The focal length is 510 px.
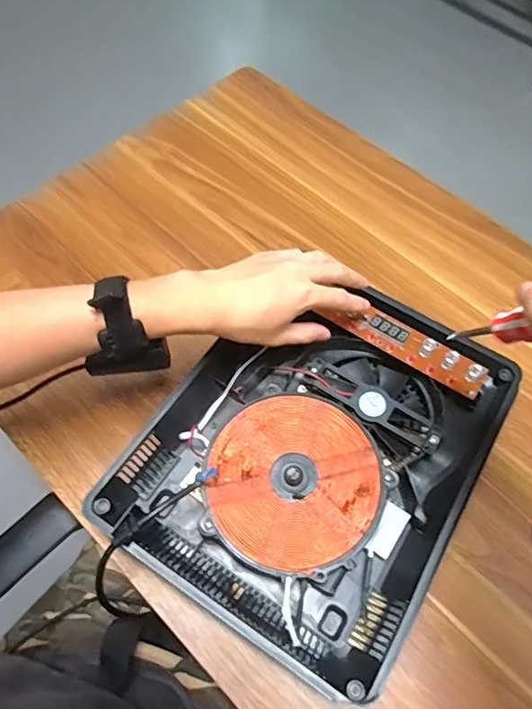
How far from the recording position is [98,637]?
54.9 cm

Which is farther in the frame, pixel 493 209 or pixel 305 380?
pixel 493 209

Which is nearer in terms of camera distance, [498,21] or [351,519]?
[351,519]

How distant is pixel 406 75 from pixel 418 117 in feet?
0.635

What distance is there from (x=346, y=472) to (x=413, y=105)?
2.316 meters

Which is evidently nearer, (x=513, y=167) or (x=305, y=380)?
(x=305, y=380)

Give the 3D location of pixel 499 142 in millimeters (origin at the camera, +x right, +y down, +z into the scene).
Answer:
(995, -902, 2149)

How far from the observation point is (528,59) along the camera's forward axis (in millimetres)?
1982

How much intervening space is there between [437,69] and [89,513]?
95.59 inches

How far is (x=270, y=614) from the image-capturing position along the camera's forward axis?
42.8 cm

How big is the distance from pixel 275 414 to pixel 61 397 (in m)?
0.231

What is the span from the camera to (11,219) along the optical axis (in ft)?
2.112

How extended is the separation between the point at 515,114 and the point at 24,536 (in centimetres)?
231.6

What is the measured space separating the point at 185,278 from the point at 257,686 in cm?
33.7

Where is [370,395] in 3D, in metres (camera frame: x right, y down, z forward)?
(0.101, 0.040, 0.493)

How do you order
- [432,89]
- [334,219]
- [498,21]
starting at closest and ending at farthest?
[334,219], [498,21], [432,89]

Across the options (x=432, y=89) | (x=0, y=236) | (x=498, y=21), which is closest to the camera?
(x=0, y=236)

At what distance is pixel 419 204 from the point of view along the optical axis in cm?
69.6

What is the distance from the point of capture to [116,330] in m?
0.416

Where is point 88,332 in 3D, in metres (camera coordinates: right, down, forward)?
(-0.134, -0.017, 0.394)

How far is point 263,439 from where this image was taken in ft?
1.524

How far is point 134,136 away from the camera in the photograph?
0.715 meters

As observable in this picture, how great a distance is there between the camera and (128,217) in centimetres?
65.0
